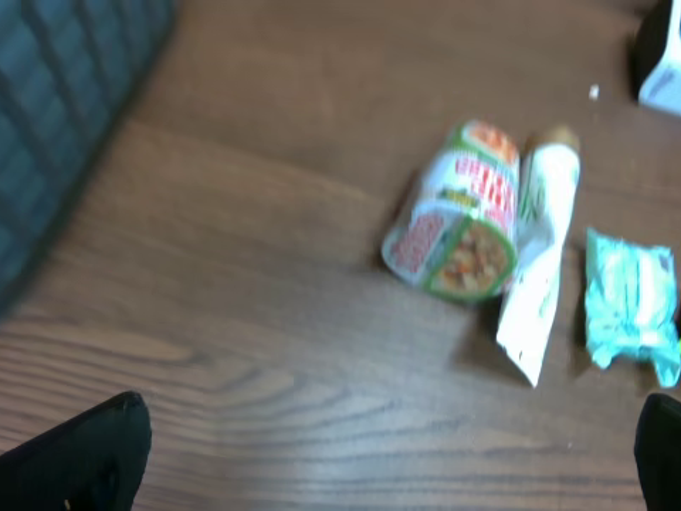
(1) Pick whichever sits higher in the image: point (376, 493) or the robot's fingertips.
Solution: the robot's fingertips
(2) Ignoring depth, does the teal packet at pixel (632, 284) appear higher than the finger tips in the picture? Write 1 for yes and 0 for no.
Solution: 1
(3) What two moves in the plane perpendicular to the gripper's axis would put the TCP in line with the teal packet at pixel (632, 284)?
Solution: 19.2 cm right, 10.5 cm down
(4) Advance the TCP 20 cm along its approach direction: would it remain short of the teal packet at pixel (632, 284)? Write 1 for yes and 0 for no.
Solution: 1
